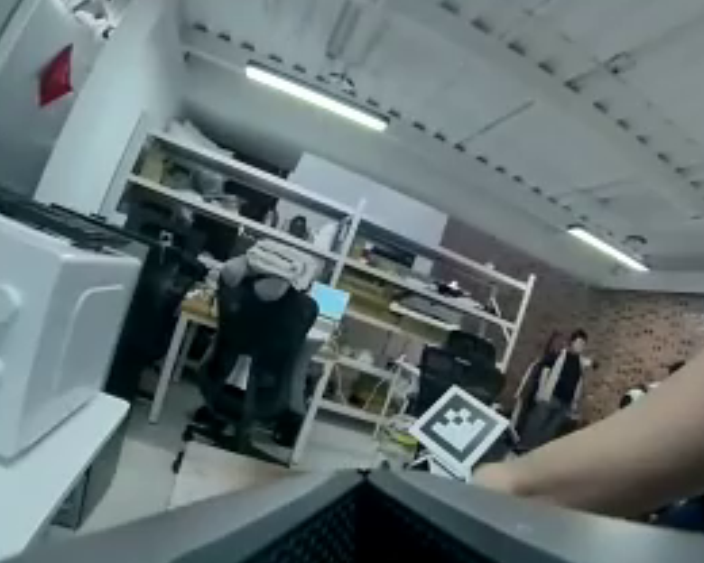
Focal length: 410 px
<question>For this photo, is the spot at pixel (391, 485) or the spot at pixel (499, 542) closer to the camera?</question>
<answer>the spot at pixel (499, 542)</answer>
<question>How much more depth does the spot at pixel (445, 412) have than the spot at pixel (431, 510)?</question>
<answer>about 33.6 centimeters</answer>
<question>How far from the camera would you say the spot at pixel (412, 507) is?</question>
<answer>about 8.7 centimeters</answer>
